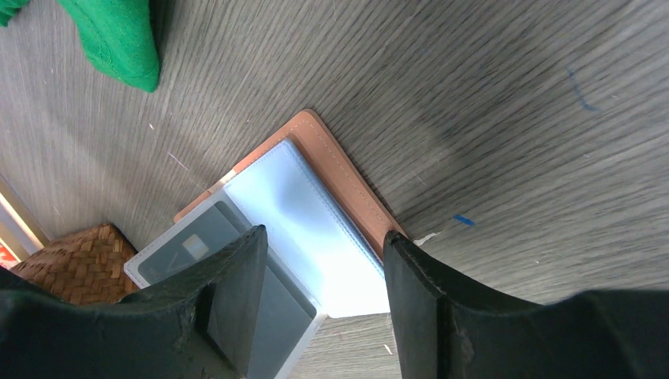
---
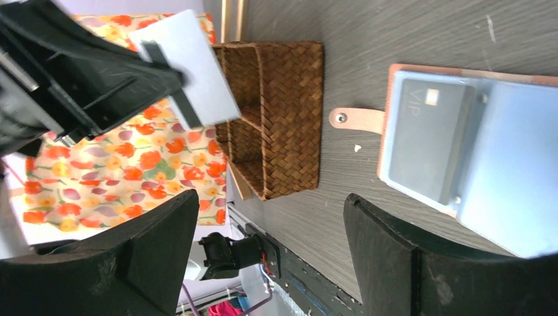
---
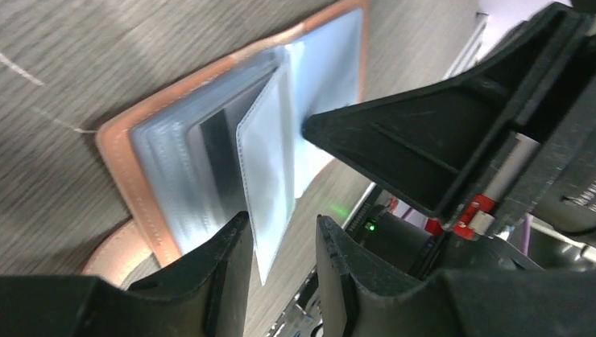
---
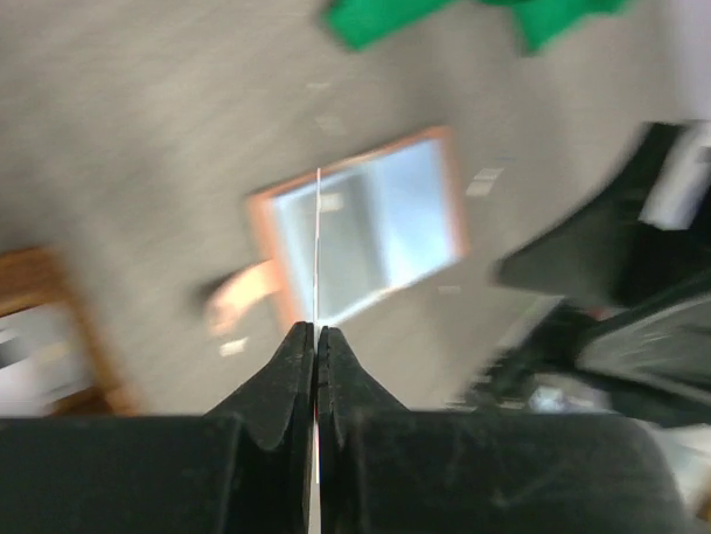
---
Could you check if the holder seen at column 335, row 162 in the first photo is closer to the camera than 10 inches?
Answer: Yep.
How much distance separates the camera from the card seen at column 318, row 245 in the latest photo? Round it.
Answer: I'd say 13 inches.
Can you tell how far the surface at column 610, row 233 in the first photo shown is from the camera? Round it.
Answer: That's 4 inches.
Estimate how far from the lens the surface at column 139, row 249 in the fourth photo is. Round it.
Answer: Around 11 inches.
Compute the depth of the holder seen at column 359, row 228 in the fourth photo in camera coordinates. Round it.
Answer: 13 inches or so.
